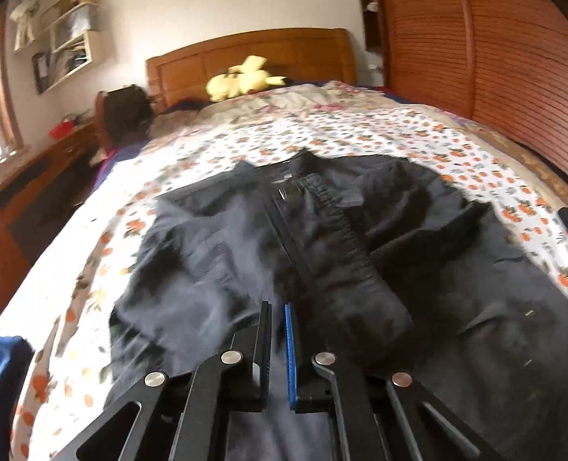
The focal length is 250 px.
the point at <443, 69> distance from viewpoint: 79.8 centimeters
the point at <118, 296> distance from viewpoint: 26.4 centimeters
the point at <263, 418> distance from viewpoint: 14.1 centimeters
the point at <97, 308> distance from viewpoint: 24.8 centimeters
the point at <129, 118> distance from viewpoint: 106.7 centimeters
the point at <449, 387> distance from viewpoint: 11.7 centimeters
